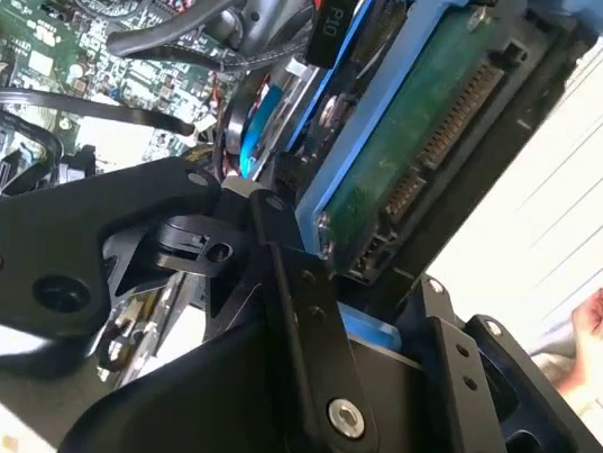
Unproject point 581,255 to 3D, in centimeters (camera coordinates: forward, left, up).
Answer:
(40.1, -25.9, -2.7)

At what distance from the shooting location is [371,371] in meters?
0.085

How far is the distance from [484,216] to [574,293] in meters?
0.142

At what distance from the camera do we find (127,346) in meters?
0.373

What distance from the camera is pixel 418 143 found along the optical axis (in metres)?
0.099

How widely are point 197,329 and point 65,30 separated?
21.3 cm

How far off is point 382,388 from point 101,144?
11.86 inches

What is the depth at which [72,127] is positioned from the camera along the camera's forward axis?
32.1 cm

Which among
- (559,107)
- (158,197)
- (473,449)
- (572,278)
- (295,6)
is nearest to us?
(473,449)

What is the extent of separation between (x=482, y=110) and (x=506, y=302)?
394 mm

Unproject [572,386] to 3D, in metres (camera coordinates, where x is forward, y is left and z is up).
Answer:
(0.610, -0.380, -0.224)

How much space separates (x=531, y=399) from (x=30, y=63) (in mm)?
340

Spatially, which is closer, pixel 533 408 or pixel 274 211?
pixel 533 408

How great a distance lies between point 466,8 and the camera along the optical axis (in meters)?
0.099

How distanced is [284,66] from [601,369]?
0.589 m

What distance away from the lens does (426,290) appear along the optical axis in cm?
11.4

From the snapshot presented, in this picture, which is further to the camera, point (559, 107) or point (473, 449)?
point (559, 107)

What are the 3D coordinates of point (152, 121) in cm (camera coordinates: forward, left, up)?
(19.7, 6.6, 4.6)

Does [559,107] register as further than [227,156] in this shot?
Yes

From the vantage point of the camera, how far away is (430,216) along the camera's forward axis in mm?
100

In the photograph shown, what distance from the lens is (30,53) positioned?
295 mm

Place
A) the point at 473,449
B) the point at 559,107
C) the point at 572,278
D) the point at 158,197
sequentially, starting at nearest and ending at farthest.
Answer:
the point at 473,449 < the point at 158,197 < the point at 559,107 < the point at 572,278

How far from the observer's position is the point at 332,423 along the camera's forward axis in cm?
6.2
